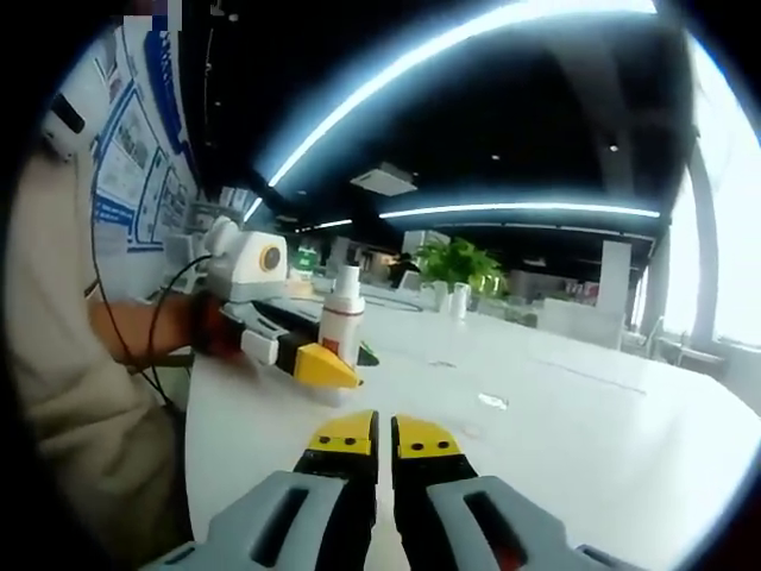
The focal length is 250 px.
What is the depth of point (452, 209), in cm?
439.2
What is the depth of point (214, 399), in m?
0.147
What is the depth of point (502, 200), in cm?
365.5
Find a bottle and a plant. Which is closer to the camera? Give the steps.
Bottle: pixel (341, 308), depth ≈ 18.3 cm
Plant: pixel (453, 262), depth ≈ 92.2 cm
Depths: 18.3 < 92.2
Closer to the camera: bottle
